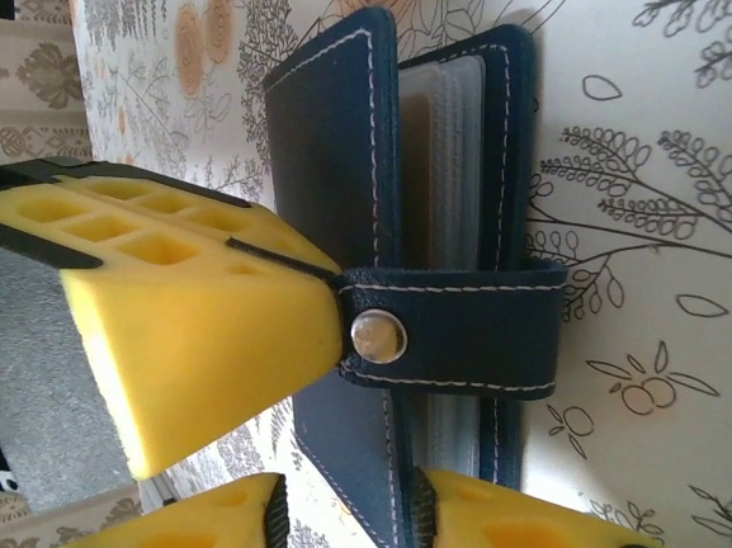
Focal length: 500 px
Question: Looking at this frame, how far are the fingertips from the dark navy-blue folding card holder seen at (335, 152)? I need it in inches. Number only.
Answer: 2.5

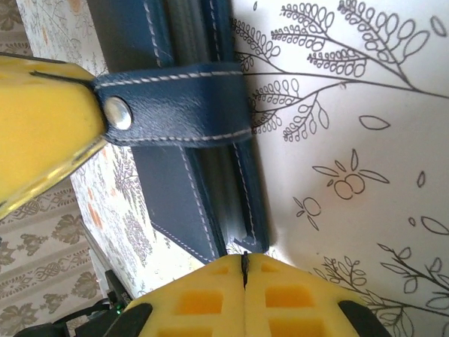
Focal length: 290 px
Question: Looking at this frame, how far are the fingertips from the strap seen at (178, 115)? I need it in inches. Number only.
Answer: 2.1

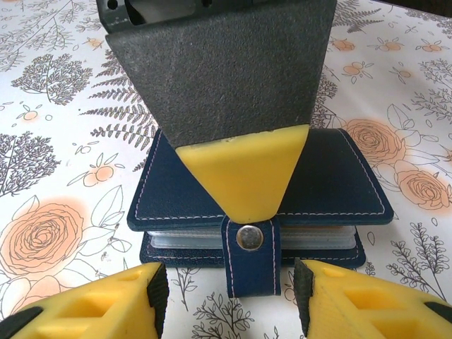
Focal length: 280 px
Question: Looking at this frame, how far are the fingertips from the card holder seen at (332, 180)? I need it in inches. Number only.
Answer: 2.3

